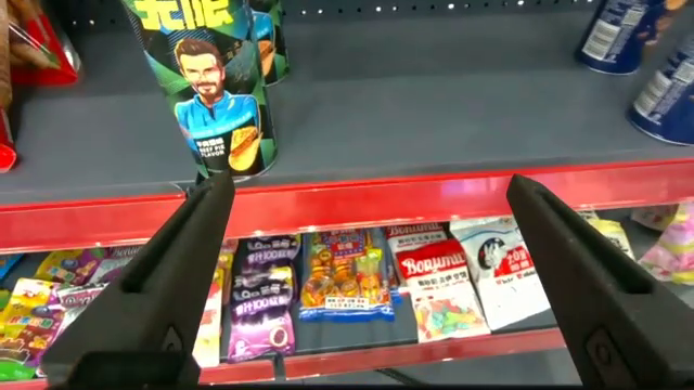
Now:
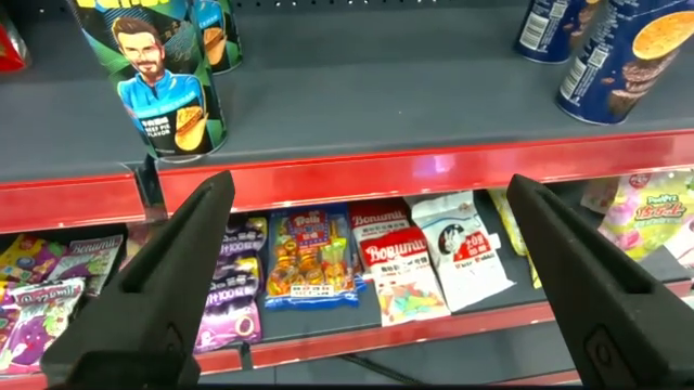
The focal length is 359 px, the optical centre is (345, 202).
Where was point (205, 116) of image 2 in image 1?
[259, 136]
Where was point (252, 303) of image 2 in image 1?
[286, 314]
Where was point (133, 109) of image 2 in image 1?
[189, 130]
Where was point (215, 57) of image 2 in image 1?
[264, 71]
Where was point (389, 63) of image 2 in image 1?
[442, 75]
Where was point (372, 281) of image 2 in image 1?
[408, 294]
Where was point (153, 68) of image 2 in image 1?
[212, 90]
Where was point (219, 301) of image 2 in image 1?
[253, 310]
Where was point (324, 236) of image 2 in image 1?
[359, 247]
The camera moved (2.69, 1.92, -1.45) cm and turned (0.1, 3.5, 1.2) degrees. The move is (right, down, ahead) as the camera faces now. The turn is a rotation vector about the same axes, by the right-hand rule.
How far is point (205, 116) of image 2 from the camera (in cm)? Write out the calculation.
Same point in image 1: (259, 136)
Lens distortion: small
With the camera's turn undone = (259, 136) rotated by (-0.1, -3.5, -1.2) degrees = (234, 138)
Parallax in x = 234 - 205 = 29 px
Pixels from centre = 234 - 345 = -111 px
Depth = (focal length * move right - pixels from centre * move ahead) / parallax = (359 * 2.69 - (-111) * (-1.45)) / 29 = (965.71 - 160.95) / 29 = 804.76 / 29 = 27.8 cm
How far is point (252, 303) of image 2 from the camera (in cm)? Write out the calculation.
Same point in image 1: (286, 314)
Lens distortion: small
With the camera's turn undone = (286, 314) rotated by (-0.1, -3.5, -1.2) degrees = (266, 317)
Parallax in x = 266 - 252 = 14 px
Pixels from centre = 266 - 345 = -79 px
Depth = (focal length * move right - pixels from centre * move ahead) / parallax = (359 * 2.69 - (-79) * (-1.45)) / 14 = (965.71 - 114.55) / 14 = 851.16 / 14 = 60.8 cm
